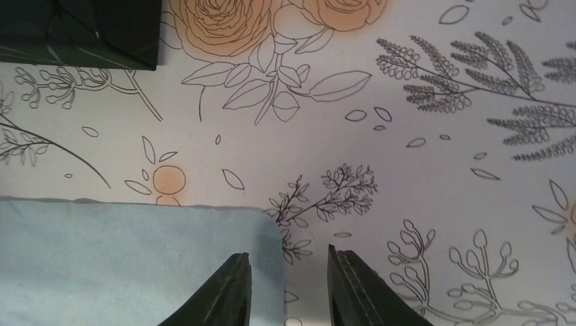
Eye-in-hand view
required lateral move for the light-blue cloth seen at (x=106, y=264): left
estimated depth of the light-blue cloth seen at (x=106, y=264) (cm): 11.2
